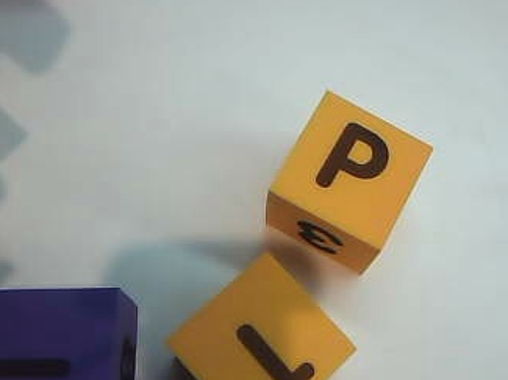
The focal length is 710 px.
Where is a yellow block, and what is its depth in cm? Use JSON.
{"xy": [260, 347], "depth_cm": 25.8}
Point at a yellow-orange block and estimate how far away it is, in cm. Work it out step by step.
Position in the image: (339, 191)
Opposite edges: (290, 153), (399, 212)
Size in the image = √((399 - 290)² + (212 - 153)²) = 124 px
Actual size ≈ 4.9 cm
Distance from the camera = focal length · actual size / size in the image = 710 · 4.9 / 124 = 28.1 cm
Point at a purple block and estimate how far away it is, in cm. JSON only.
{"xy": [49, 355], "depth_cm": 24.7}
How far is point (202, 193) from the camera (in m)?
0.32
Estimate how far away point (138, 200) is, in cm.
31.6
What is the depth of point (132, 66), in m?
0.33
